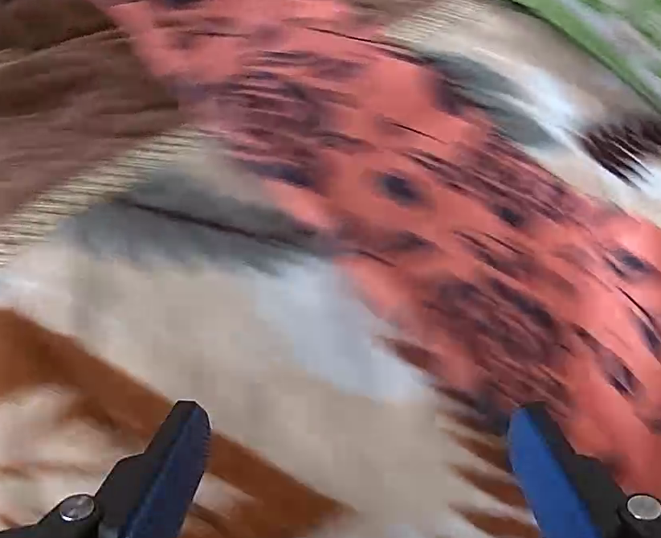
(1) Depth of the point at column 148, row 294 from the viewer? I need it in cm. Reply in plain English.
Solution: The point at column 148, row 294 is at a depth of 17.0 cm.
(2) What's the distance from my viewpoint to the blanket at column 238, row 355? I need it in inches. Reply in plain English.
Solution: The blanket at column 238, row 355 lies at roughly 6.7 in from the camera.
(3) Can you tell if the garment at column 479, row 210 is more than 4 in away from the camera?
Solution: Yes
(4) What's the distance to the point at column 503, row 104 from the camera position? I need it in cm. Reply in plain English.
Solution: The point at column 503, row 104 appears at a camera distance of 28.9 cm.
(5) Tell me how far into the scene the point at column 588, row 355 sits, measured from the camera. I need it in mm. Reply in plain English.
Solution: The point at column 588, row 355 sits 208 mm from the camera.
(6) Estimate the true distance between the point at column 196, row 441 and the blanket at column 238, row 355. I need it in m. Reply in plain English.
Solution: The straight-line distance between the point at column 196, row 441 and the blanket at column 238, row 355 is 0.072 m.
